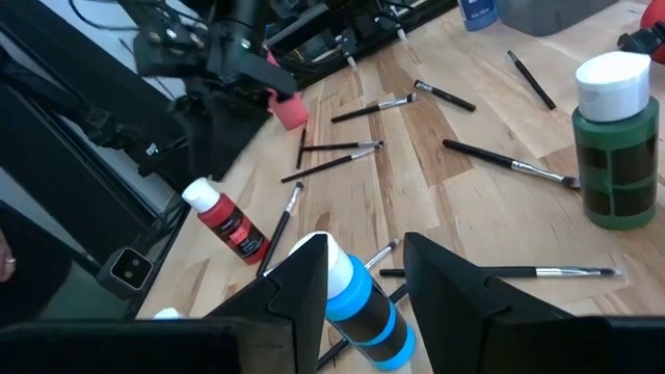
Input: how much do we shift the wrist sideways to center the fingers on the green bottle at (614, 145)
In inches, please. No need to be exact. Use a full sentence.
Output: Laterally, the green bottle at (614, 145) lies away from the gripper tips by 5 inches to the right.
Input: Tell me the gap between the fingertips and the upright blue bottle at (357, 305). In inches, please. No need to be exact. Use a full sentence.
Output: The distance separating the upright blue bottle at (357, 305) from the fingertips is 3 inches.
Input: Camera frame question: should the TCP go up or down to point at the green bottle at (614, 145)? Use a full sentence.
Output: The gripper, to aim squarely at the green bottle at (614, 145), must move in the image up.
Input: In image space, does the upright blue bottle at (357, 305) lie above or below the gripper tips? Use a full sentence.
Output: The upright blue bottle at (357, 305) appears below the gripper tips in the picture.
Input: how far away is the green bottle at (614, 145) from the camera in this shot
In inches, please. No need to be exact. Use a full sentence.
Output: Along the camera's viewing axis, the green bottle at (614, 145) is 6 inches out.
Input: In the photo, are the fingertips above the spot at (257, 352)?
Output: Yes.
